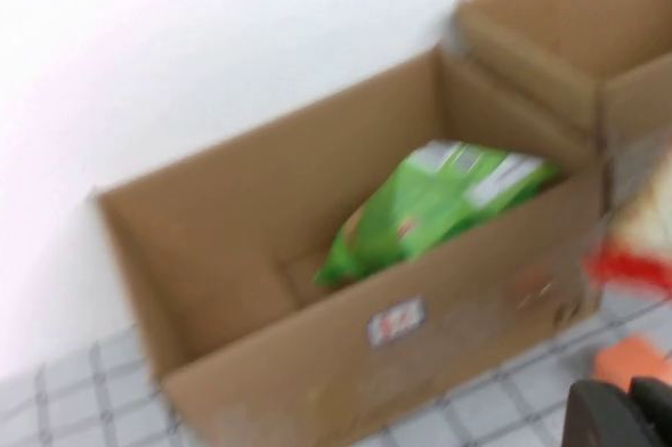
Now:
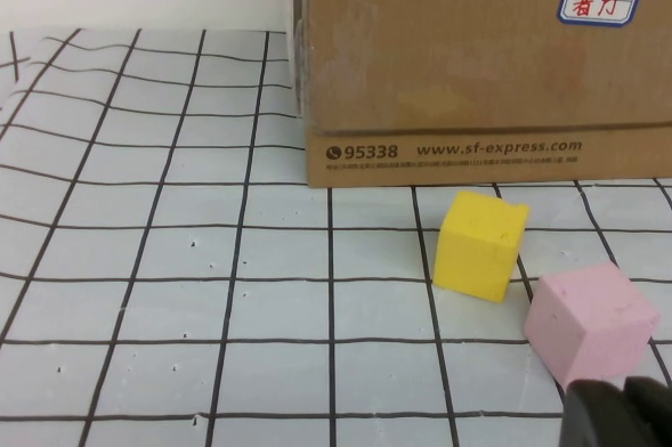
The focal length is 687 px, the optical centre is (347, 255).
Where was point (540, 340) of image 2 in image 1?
out of view
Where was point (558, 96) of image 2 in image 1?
[399, 372]
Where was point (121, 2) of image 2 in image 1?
[17, 357]
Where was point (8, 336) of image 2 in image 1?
out of view
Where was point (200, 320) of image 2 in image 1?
out of view
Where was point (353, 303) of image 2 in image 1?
out of view
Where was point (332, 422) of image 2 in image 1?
out of view
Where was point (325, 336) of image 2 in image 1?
out of view
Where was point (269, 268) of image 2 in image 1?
out of view
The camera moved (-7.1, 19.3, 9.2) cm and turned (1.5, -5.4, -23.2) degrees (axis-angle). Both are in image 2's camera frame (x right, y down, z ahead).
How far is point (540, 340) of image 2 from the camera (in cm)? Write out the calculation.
Match in image 1: out of view, so can't triangulate
Depth by eye ≈ 30.8 cm
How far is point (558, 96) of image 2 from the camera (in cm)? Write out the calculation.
Match in image 1: (399, 372)
Lens distortion: small
With the camera's turn undone = (399, 372) rotated by (-1.5, 5.4, 23.2) degrees = (409, 415)
Disparity in y = 415 - 96 = 319 px
Pixels from centre = 415 - 255 = 160 px
Depth = (focal length * move down - pixels from centre * move ahead) / disparity = (687 * 19.3 - 160 * 9.2) / 319 = (13259.1 - 1472) / 319 = 11787.1 / 319 = 37.0 cm
